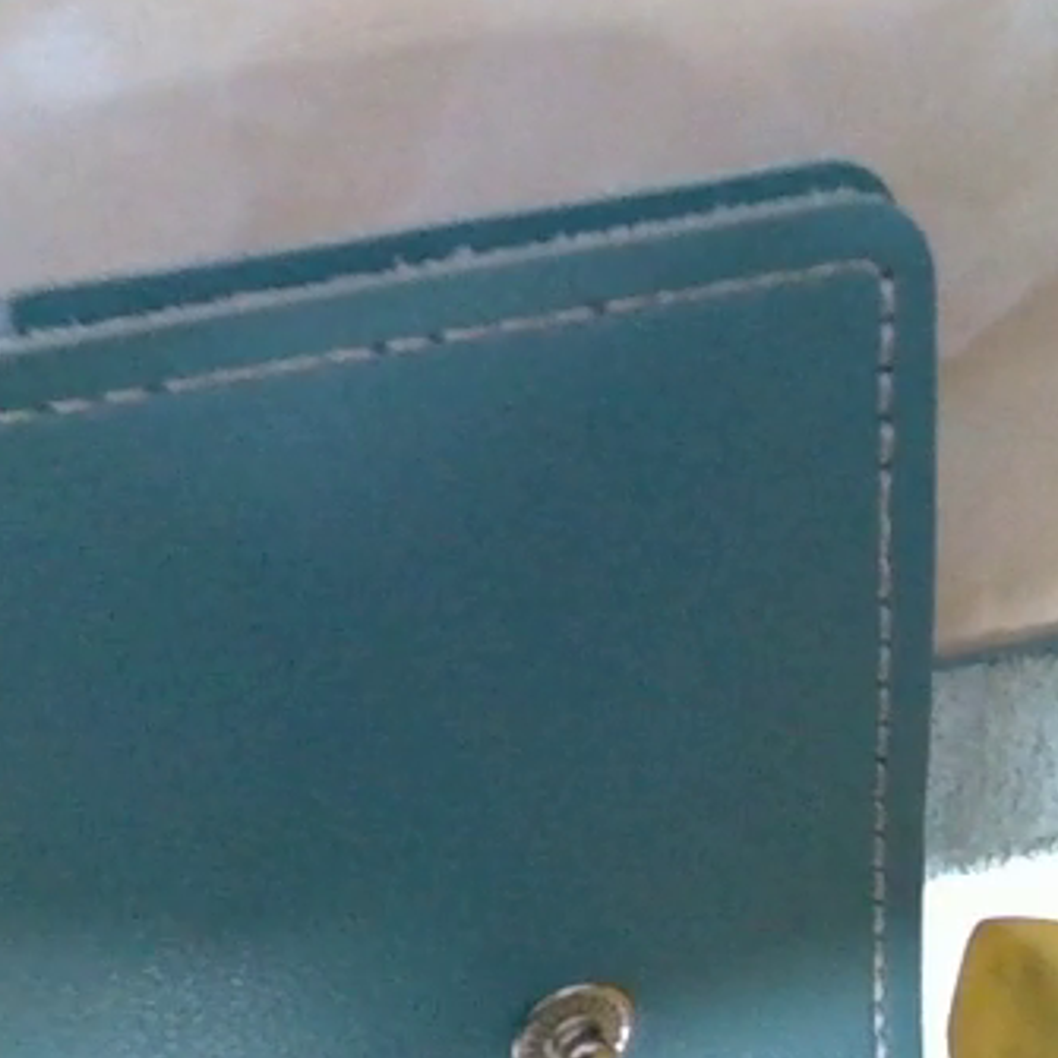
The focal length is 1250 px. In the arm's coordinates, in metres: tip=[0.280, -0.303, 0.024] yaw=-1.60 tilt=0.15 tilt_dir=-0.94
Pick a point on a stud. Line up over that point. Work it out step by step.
Stud: pixel (566, 1043)
Spot straight below the gripper: (422, 972)
Gap right in the image ≈ 0.008 m
Gap up in the image ≈ 0.004 m
Image right, in the arm's axes = (cos(yaw), sin(yaw)) = (cos(-1.60), sin(-1.60)) = (-0.029, -1.000)
Image up, in the arm's axes = (-sin(yaw), cos(yaw)) = (1.000, -0.029)
Move = gap right × image right + gap up × image up = 0.008 × (-0.029, -1.000) + 0.004 × (1.000, -0.029) = (0.004, -0.008) m
Target = tip + move = (0.280, -0.303) + (0.004, -0.008) = (0.284, -0.311) m
Length of the move = √(0.004² + (-0.008)²) = 0.009 m
Lined up before the move (within 0.02 m)? 0.009 < 0.02, so yes
